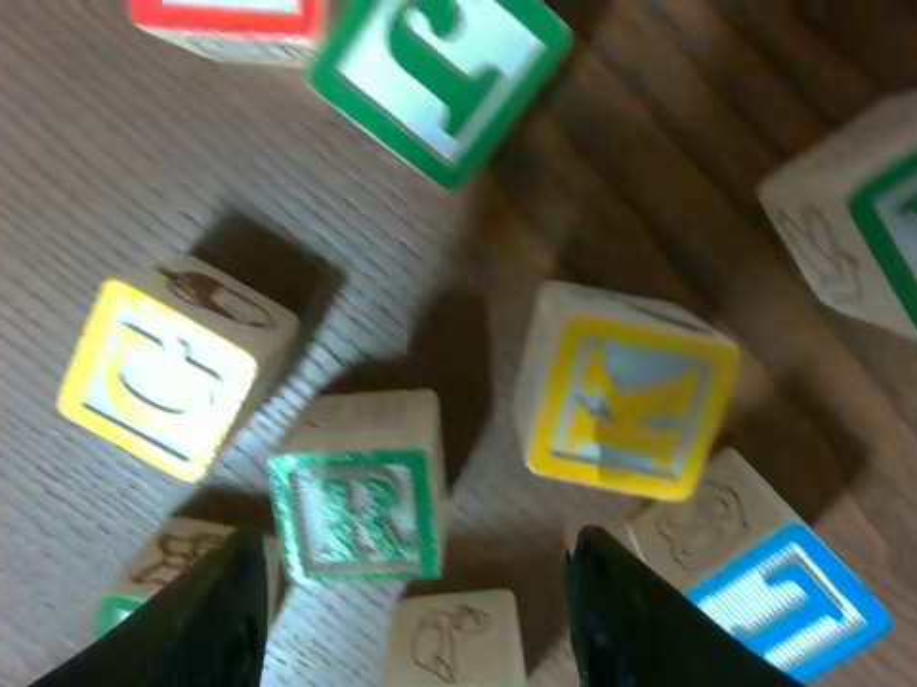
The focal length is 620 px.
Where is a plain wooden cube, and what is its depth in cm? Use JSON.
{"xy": [453, 640], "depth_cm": 13.8}
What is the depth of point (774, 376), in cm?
13.2
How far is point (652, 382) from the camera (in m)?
0.10
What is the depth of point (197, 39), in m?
0.10
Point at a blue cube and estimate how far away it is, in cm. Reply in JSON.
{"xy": [789, 602], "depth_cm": 11.3}
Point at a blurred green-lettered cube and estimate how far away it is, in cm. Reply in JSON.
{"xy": [356, 514], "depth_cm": 11.6}
